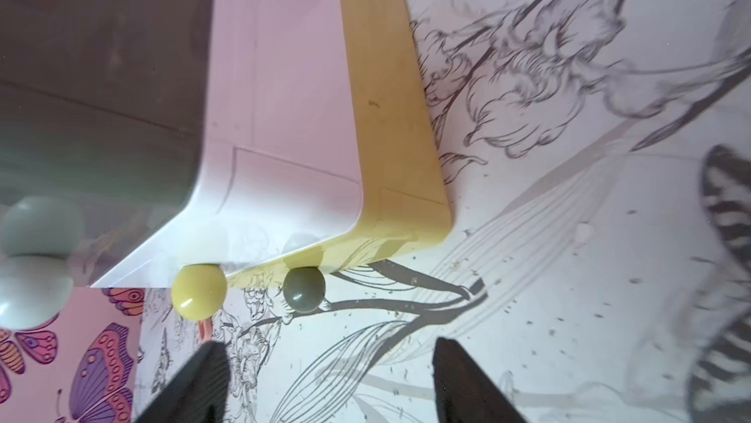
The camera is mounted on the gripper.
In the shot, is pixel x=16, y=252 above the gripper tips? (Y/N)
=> Y
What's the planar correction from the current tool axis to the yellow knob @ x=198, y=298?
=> left by 7.0 cm, down by 4.9 cm
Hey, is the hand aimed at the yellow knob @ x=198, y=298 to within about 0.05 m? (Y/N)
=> N
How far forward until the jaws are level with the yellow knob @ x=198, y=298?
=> about 6.8 cm
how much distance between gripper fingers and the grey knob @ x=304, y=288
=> about 12.7 cm
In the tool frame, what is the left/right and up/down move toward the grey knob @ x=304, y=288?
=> left by 1.8 cm, down by 7.5 cm
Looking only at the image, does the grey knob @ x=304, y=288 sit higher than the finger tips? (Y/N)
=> Y
